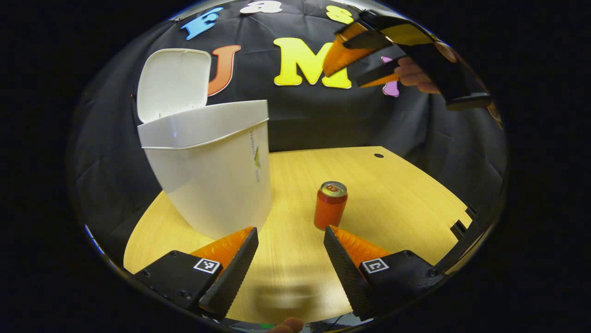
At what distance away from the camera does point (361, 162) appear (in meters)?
0.595

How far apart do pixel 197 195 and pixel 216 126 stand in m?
0.105

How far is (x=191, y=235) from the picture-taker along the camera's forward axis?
249 millimetres

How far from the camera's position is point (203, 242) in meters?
0.240

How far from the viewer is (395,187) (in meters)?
0.423

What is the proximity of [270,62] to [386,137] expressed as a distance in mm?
734

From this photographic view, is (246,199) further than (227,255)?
Yes

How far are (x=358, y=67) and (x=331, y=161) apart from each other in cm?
54.0

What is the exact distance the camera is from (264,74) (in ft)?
1.473

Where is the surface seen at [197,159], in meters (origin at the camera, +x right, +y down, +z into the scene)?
(-0.102, -0.013, 0.133)

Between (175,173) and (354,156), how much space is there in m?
0.675

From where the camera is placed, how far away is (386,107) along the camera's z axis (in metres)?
0.601

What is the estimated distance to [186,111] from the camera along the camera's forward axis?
0.104 m

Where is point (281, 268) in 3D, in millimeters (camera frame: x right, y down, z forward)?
(-22, 199, 211)

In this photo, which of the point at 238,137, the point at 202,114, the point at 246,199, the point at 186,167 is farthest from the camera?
the point at 246,199

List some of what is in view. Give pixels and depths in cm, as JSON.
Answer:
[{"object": "garbage bin", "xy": [208, 166], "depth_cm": 14.4}, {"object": "pop can", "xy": [331, 205], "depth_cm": 24.9}, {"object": "desktop", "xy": [397, 194], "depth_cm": 39.0}]

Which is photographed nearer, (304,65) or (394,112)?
(304,65)

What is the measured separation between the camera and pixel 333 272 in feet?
0.645
